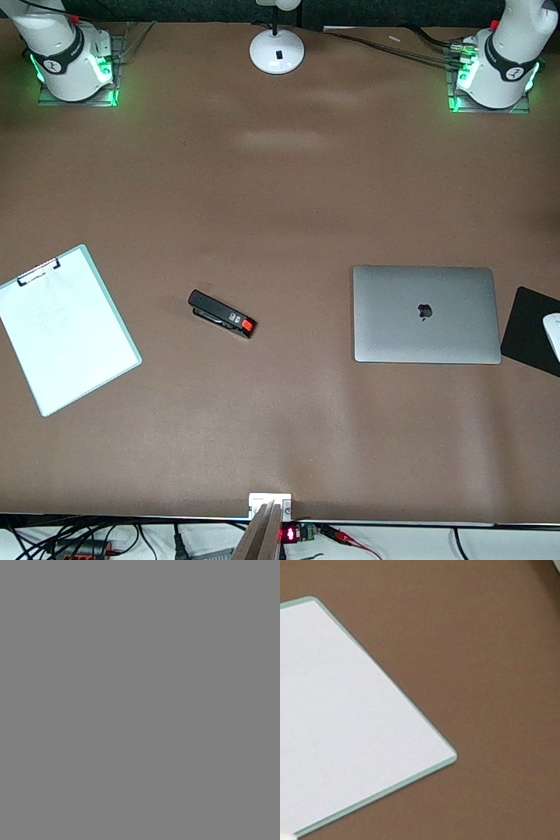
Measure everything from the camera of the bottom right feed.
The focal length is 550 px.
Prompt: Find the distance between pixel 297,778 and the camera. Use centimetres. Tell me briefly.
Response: About 37.8cm from the camera.

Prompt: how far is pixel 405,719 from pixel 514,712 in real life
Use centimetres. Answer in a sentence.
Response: They're about 10.3cm apart.

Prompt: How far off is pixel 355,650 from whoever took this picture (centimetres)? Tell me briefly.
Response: Close to 49.0cm.

